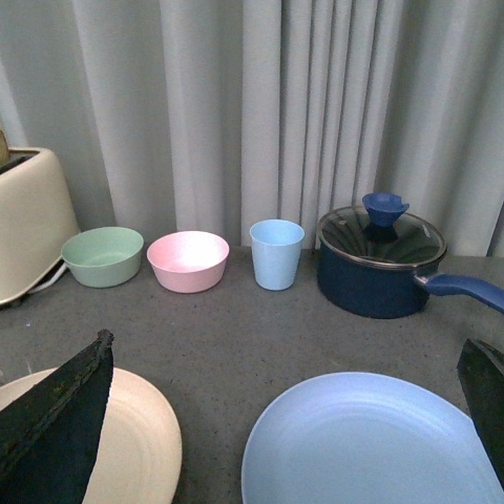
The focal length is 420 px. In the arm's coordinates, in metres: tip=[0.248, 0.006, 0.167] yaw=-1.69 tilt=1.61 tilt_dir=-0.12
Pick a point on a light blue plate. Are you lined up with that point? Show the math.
Light blue plate: at (368, 445)
Going straight down, the gripper lands: below the picture
Offset right in the picture ≈ 0.094 m
Offset up in the picture ≈ 0.178 m
Picture right, in the arm's axes = (cos(yaw), sin(yaw)) = (cos(-1.69), sin(-1.69)) = (-0.119, -0.993)
Picture up, in the arm's axes = (-sin(yaw), cos(yaw)) = (0.993, -0.119)
Move = offset right × picture right + offset up × picture up = 0.094 × (-0.119, -0.993) + 0.178 × (0.993, -0.119) = (0.166, -0.115) m
New position = tip + move = (0.248, 0.006) + (0.166, -0.115) = (0.414, -0.109) m
Distance to move = √(0.166² + (-0.115)²) = 0.202 m
Lined up (within 0.02 m)? 0.202 ≥ 0.02, so no
